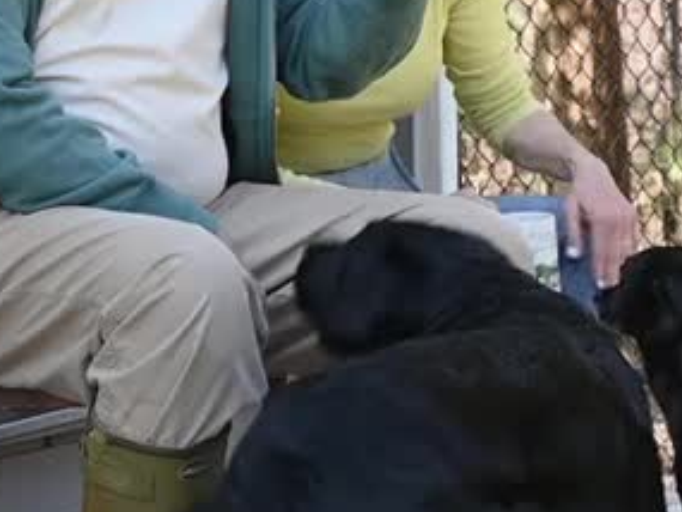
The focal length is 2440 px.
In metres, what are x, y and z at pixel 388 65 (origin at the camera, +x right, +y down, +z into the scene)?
(0.06, -0.25, 3.26)

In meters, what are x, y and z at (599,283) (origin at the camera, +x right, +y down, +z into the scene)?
(0.36, 0.04, 3.39)

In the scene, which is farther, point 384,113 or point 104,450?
point 384,113

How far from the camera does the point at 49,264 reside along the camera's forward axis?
272 cm

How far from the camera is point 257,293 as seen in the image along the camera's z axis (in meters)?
2.80

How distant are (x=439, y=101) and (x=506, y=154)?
41.5 inches

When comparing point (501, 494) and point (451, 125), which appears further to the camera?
point (451, 125)

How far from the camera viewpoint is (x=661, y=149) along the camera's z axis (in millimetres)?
7787

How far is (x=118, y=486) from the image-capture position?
266 centimetres

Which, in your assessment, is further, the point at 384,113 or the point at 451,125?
the point at 451,125

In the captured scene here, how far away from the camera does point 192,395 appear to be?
2.66m

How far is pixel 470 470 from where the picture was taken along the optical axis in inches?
91.5

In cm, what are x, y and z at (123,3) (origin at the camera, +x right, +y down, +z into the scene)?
(-26, -30, 295)

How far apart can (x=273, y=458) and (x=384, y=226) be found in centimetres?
55

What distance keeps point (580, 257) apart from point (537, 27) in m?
4.14

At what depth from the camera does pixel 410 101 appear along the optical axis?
361cm

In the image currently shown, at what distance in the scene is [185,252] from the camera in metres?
2.68

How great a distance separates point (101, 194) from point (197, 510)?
0.62 meters

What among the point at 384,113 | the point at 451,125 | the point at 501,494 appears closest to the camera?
the point at 501,494

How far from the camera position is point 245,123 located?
3.16m

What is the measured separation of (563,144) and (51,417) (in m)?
0.98

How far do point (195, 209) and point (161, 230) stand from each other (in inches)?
6.4

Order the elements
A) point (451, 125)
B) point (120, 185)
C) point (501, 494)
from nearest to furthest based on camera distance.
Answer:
point (501, 494) < point (120, 185) < point (451, 125)
